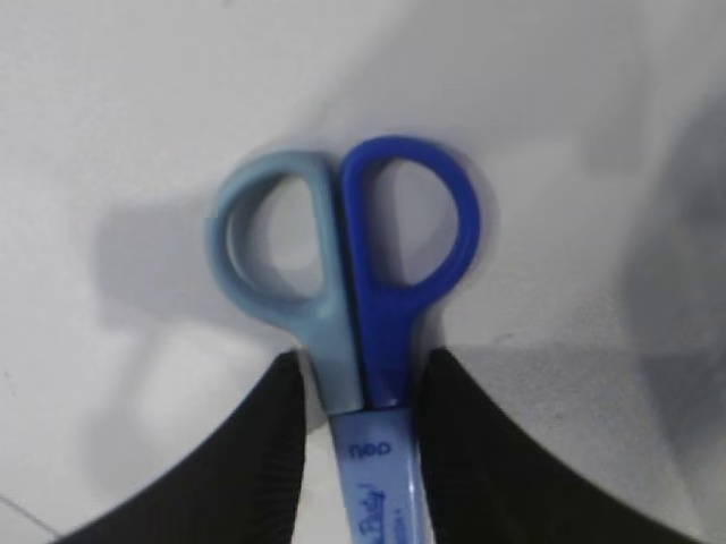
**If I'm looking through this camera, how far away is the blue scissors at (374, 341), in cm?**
Approx. 10.8cm.

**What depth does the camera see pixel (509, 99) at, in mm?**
Approx. 103mm.

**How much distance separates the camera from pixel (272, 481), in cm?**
Approx. 8.2cm.

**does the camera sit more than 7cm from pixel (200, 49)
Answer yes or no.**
Yes.

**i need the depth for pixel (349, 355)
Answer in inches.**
Approx. 4.3in.

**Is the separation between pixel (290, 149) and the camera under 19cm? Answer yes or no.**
Yes.

